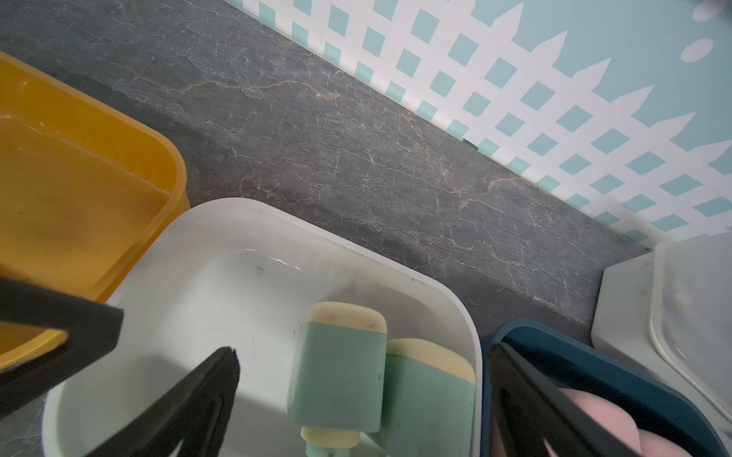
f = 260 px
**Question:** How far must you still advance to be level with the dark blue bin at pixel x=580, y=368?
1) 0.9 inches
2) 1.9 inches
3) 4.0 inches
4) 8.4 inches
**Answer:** 3

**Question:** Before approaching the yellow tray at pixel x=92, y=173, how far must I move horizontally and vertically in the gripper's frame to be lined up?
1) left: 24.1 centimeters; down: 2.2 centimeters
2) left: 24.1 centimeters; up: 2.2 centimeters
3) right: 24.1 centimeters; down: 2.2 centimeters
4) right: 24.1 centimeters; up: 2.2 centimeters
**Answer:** 2

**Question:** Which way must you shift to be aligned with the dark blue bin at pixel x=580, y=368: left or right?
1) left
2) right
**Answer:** 2

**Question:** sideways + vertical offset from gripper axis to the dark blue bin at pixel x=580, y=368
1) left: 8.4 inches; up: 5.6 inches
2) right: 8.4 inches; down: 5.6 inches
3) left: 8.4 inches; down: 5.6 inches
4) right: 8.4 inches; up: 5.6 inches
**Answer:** 2

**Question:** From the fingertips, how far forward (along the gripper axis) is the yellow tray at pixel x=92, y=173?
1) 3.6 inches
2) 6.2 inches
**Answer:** 2

